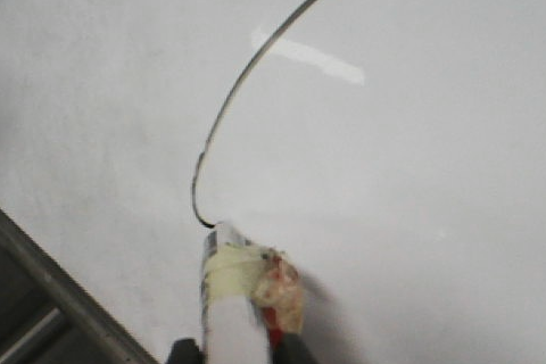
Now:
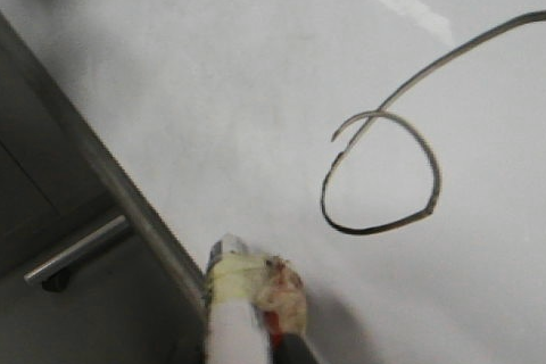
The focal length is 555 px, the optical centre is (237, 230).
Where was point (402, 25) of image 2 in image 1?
[230, 23]
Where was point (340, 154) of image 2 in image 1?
[201, 155]
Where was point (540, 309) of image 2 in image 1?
[393, 254]
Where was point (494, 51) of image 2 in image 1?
[306, 27]
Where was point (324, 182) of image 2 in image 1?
[193, 186]
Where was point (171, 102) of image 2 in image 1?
[51, 147]
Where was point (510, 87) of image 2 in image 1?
[325, 54]
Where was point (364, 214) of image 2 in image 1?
[233, 207]
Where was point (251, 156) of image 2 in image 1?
[129, 179]
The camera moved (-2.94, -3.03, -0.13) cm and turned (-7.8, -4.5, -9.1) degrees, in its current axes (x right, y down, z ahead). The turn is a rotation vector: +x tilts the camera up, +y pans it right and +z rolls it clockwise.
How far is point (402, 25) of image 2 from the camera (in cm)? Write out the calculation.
Match in image 1: (230, 23)
Lens distortion: small
With the camera's turn undone = (230, 23) rotated by (7.8, 4.5, 9.1) degrees = (316, -64)
Shift in y = -64 - 25 = -89 px
Pixels from centre = -64 - 230 = -294 px
Depth = (focal length * move down - pixels from centre * move ahead) / shift = (555 * (-3.03) - (-294) * (-0.13)) / (-89) = (-1681.65 - 38.22) / (-89) = -1719.87 / (-89) = 19.3 cm
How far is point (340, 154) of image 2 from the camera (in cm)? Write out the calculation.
Match in image 1: (201, 155)
Lens distortion: small
With the camera's turn undone = (201, 155) rotated by (7.8, 4.5, 9.1) degrees = (263, 75)
Shift in y = 75 - 154 = -79 px
Pixels from centre = 75 - 230 = -155 px
Depth = (focal length * move down - pixels from centre * move ahead) / shift = (555 * (-3.03) - (-155) * (-0.13)) / (-79) = (-1681.65 - 20.15) / (-79) = -1701.8 / (-79) = 21.5 cm
